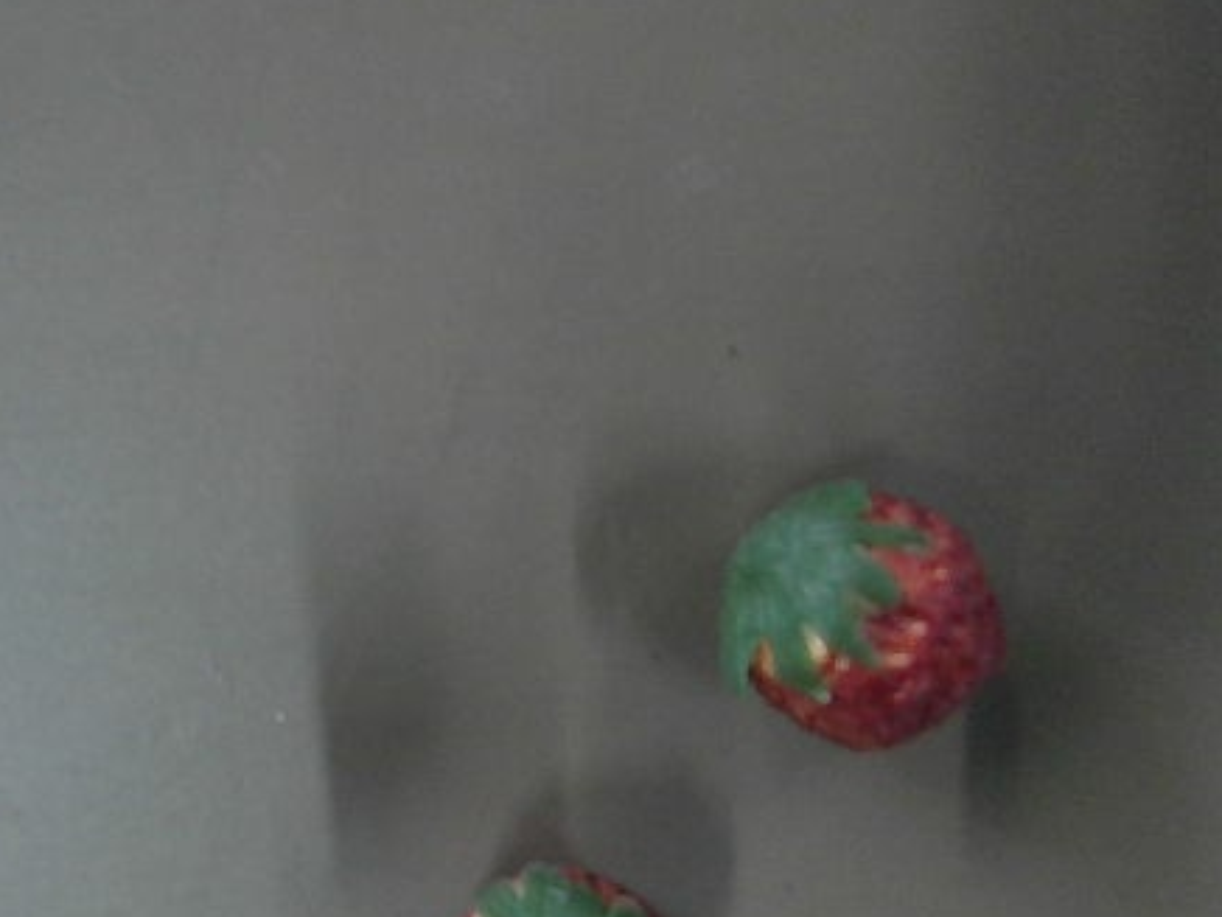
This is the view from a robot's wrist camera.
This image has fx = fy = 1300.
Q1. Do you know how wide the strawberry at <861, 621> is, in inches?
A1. 1.2

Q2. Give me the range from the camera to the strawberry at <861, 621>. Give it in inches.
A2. 5.8

